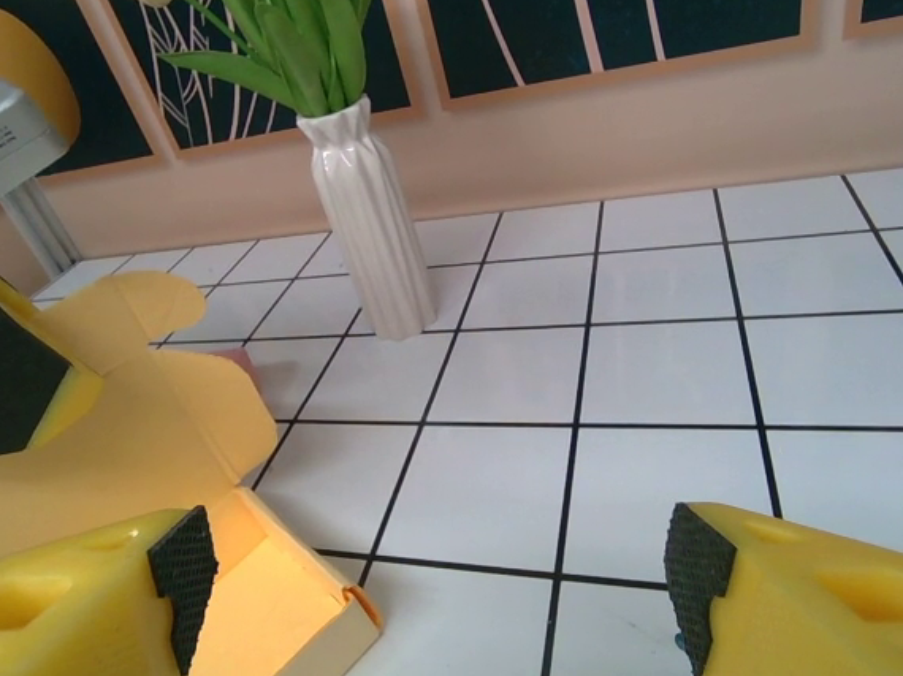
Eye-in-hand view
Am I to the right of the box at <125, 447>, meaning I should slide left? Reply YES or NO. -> YES
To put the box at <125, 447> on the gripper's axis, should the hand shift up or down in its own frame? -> down
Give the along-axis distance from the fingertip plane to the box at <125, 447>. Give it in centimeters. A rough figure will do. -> ~17 centimeters
